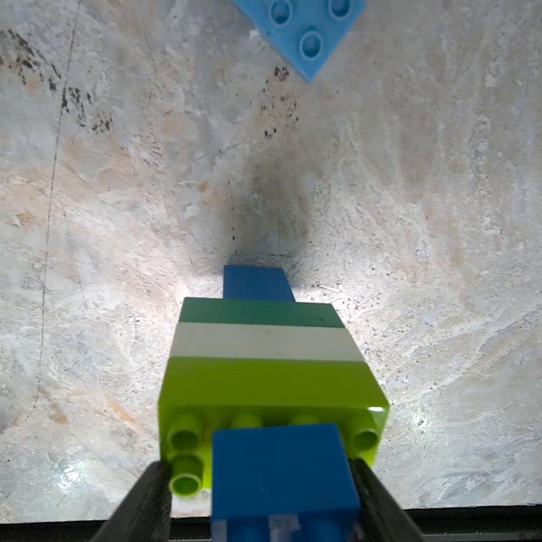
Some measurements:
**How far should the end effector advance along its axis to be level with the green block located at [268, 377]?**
0.5 in

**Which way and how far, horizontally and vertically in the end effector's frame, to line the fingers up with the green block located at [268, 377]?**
right 0.2 in, then up 0.9 in

